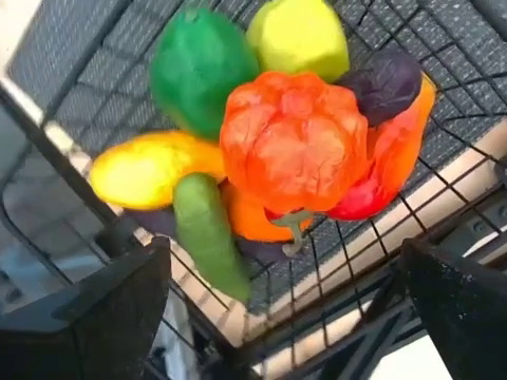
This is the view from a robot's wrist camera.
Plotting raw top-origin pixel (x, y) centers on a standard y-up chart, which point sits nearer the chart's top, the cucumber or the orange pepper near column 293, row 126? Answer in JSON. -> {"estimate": "the cucumber"}
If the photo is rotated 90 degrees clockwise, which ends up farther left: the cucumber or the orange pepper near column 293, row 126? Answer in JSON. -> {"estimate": "the cucumber"}
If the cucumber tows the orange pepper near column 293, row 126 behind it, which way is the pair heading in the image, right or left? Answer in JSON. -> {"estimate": "left"}
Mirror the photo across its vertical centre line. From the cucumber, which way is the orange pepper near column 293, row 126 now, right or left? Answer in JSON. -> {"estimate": "left"}
